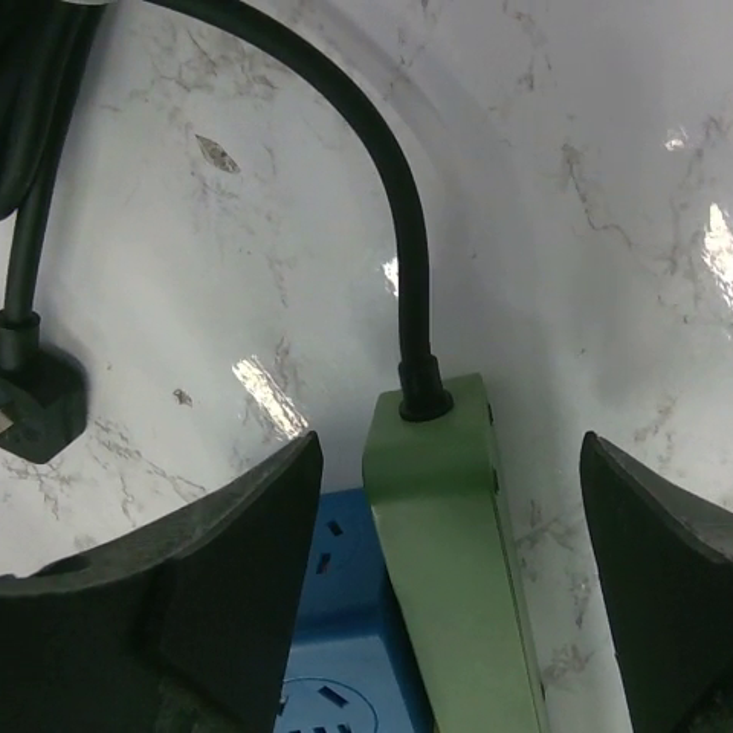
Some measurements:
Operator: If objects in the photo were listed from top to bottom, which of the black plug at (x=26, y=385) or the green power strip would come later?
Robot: the green power strip
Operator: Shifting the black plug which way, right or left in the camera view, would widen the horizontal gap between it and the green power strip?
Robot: left
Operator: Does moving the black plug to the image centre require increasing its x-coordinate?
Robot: yes
